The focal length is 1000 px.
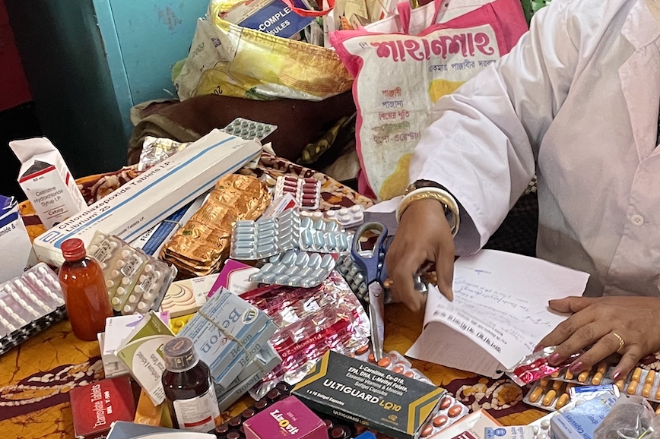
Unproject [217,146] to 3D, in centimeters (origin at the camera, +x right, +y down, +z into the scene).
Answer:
(-20, -13, 187)

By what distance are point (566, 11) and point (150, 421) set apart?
1046 mm

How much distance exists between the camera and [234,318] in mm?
1376

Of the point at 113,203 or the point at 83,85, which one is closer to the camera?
the point at 113,203

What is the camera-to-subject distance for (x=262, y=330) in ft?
4.51

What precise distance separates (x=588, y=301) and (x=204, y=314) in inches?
21.4

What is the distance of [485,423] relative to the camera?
49.2 inches

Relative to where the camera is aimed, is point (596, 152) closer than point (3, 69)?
Yes

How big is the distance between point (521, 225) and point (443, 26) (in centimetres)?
55

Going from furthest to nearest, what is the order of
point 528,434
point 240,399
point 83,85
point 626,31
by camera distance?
point 83,85, point 626,31, point 240,399, point 528,434

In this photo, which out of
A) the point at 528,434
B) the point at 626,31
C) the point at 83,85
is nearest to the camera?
the point at 528,434

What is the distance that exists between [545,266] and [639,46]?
0.43 meters

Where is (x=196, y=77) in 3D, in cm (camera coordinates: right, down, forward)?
(-37, -40, 296)

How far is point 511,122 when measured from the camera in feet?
6.08

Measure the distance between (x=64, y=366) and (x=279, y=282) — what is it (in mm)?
325

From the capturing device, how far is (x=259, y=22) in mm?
2767

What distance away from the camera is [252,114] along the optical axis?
271 cm

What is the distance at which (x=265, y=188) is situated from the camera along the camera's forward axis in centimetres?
181

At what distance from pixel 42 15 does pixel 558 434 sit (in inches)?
109

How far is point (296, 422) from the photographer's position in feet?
4.01

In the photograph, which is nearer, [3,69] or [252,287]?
[252,287]

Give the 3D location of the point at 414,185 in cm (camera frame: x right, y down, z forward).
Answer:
(15, -6, 175)

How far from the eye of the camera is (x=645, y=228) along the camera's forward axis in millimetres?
1699
